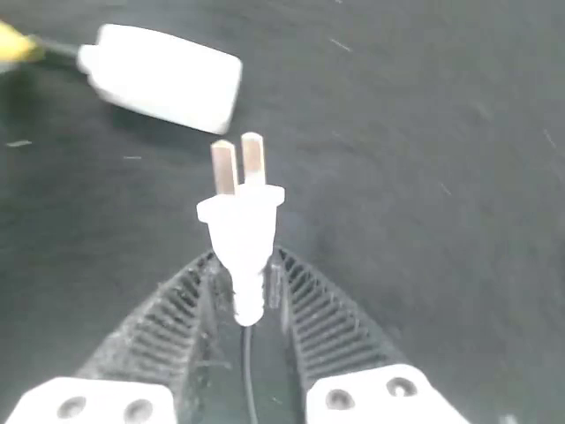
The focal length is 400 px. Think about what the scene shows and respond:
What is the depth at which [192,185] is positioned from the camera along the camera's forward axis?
176mm

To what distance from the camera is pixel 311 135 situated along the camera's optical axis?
0.189 meters

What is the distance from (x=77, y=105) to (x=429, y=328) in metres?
0.185

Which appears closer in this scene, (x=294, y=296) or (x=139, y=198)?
(x=294, y=296)

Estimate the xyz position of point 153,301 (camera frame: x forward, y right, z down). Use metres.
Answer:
(0.102, -0.031, 0.024)

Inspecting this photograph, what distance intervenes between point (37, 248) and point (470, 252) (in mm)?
194

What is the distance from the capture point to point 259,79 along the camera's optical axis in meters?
0.188

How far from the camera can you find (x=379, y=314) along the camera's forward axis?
7.22 inches

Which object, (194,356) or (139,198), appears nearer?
(194,356)

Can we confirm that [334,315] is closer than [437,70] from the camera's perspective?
Yes

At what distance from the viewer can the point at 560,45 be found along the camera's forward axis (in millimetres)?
226

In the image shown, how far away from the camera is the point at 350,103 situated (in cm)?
19.5

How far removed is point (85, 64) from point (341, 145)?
11.8 centimetres

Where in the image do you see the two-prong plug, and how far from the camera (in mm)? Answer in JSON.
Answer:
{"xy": [240, 216], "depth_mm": 111}

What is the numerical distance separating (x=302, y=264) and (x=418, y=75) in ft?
0.445

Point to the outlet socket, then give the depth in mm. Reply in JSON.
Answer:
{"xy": [163, 74], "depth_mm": 158}

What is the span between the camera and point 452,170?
0.660 ft

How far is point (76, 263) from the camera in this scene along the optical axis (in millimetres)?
163

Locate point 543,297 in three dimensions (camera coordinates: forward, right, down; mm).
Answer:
(201, 133, 46)
